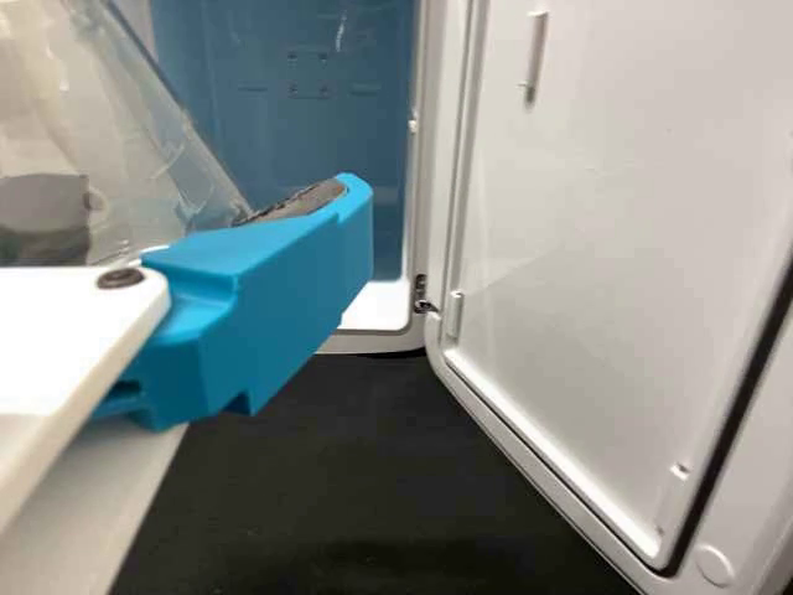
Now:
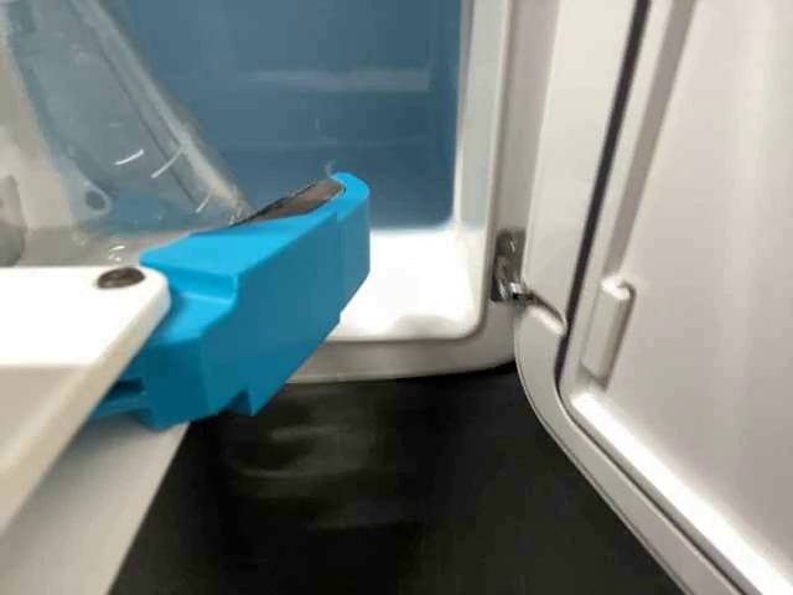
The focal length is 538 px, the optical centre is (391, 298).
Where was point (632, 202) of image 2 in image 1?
[458, 257]
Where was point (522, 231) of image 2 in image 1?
[426, 274]
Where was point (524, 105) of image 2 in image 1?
[424, 217]
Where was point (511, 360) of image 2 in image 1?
[425, 346]
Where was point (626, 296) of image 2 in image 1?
[459, 296]
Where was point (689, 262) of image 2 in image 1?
[476, 279]
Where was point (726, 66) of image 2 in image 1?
[477, 209]
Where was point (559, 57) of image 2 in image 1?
[434, 199]
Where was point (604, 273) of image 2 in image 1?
[451, 287]
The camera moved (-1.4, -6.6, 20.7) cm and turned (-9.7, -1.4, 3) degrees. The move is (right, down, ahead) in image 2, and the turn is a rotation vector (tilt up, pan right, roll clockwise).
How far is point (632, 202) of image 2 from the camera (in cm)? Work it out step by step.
Match in image 1: (458, 257)
Lens distortion: small
Without the rotation = (458, 257) rotated by (9.7, 1.4, -3) degrees = (469, 159)
Parallax in x = 469 - 632 = -163 px
Pixels from centre = 469 - 391 = 78 px
Depth = (focal length * move right - pixels from centre * move ahead) / parallax = (538 * (-1.4) - 78 * 20.7) / (-163) = (-753.2 - 1614.6) / (-163) = -2367.8 / (-163) = 14.5 cm
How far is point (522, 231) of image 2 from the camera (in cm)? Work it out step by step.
Match in image 1: (426, 274)
Lens distortion: small
Without the rotation = (426, 274) rotated by (9.7, 1.4, -3) degrees = (436, 179)
Parallax in x = 436 - 522 = -86 px
Pixels from centre = 436 - 391 = 45 px
Depth = (focal length * move right - pixels from centre * move ahead) / parallax = (538 * (-1.4) - 45 * 20.7) / (-86) = (-753.2 - 931.5) / (-86) = -1684.7 / (-86) = 19.6 cm
